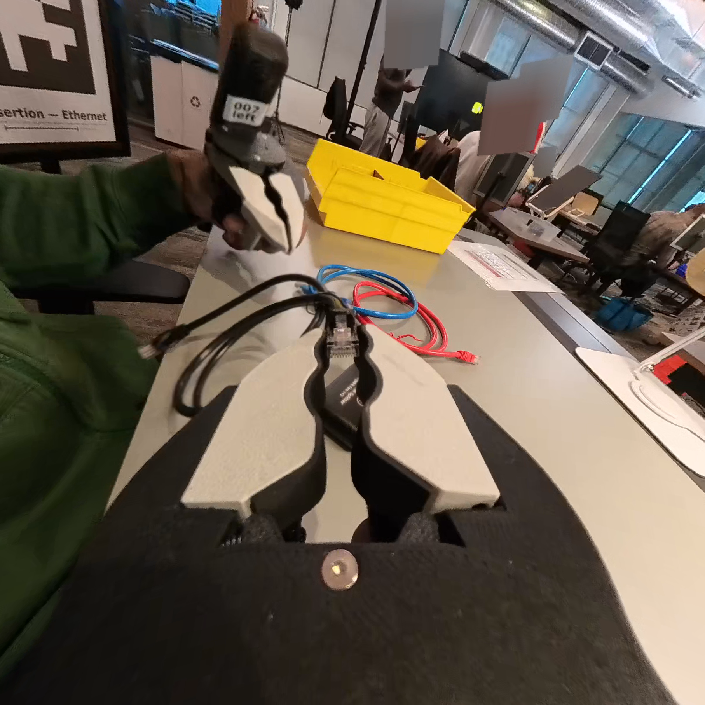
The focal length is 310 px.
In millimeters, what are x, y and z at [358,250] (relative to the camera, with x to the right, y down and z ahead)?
(11, -179, 548)

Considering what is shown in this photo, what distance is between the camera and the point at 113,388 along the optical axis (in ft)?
1.07

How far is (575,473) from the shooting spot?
313 mm

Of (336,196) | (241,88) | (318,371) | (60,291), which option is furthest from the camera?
(336,196)

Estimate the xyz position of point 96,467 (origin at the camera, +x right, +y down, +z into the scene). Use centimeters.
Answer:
(-22.9, 10.3, 27.6)

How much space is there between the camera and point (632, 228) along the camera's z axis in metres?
3.21

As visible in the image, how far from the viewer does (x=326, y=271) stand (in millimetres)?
450

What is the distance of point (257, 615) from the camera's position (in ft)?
0.15

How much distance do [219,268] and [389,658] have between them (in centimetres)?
39.1

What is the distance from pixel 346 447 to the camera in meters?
0.25

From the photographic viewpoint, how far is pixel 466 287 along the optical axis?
58.3 cm

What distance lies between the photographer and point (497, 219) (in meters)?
2.34

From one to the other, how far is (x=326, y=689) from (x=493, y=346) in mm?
463

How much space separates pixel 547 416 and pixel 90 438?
1.568 ft

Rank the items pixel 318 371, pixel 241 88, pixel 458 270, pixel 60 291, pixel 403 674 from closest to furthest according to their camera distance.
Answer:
pixel 403 674, pixel 318 371, pixel 241 88, pixel 60 291, pixel 458 270

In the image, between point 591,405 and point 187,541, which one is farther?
point 591,405

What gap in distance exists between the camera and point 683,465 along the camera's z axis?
384mm

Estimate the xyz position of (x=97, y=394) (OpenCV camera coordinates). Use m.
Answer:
(-0.261, 0.043, 0.316)

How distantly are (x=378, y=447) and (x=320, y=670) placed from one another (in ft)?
0.13

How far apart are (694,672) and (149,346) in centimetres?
45.0

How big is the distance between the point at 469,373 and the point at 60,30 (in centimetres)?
73.0

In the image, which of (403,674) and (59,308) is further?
(59,308)

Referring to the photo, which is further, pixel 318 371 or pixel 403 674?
pixel 318 371
